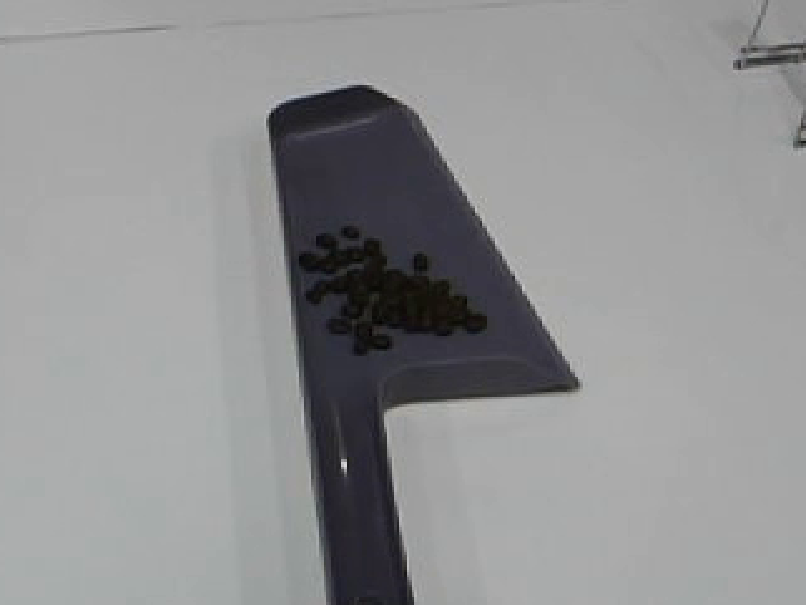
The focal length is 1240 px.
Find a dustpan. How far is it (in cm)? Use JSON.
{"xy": [370, 548], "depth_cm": 44.2}
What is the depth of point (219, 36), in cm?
68.7
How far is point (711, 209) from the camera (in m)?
0.596
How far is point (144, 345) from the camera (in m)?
0.519
